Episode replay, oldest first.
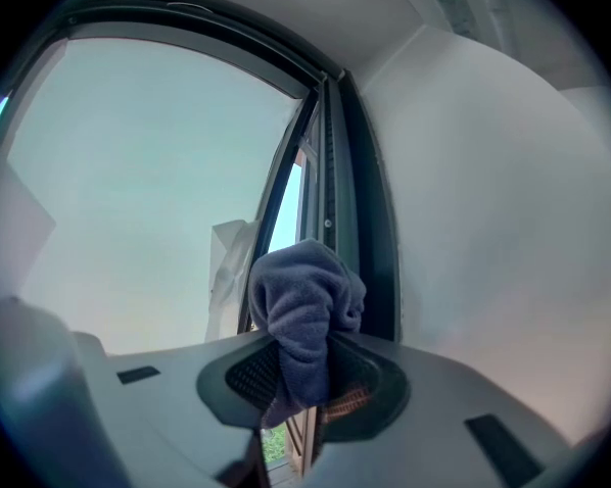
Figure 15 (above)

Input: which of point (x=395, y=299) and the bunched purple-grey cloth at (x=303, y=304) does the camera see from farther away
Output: point (x=395, y=299)
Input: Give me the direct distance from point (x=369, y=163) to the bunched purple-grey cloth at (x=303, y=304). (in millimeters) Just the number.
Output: 177
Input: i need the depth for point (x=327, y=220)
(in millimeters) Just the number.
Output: 146
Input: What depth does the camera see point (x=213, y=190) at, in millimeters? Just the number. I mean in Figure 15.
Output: 263
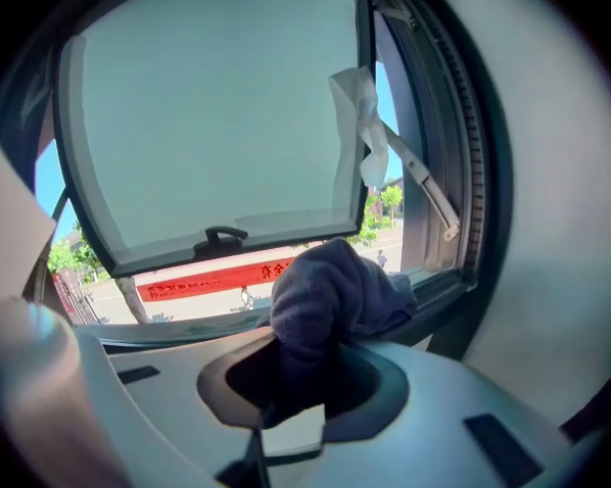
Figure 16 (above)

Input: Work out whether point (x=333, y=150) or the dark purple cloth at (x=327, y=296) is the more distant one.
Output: point (x=333, y=150)
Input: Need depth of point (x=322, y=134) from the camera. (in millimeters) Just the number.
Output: 313
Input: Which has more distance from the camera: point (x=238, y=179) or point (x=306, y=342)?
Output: point (x=238, y=179)
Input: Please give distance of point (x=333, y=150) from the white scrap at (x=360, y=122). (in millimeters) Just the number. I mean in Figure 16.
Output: 89
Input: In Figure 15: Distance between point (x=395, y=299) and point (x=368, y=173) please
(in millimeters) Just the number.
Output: 140
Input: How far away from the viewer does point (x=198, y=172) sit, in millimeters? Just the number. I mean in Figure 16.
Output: 286
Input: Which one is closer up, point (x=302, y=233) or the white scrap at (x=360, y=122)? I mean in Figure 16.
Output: white scrap at (x=360, y=122)
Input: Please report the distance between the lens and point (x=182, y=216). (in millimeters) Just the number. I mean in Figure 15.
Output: 235
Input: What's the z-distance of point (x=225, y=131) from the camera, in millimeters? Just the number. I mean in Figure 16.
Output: 263
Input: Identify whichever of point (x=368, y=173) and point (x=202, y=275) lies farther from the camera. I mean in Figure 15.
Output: point (x=202, y=275)
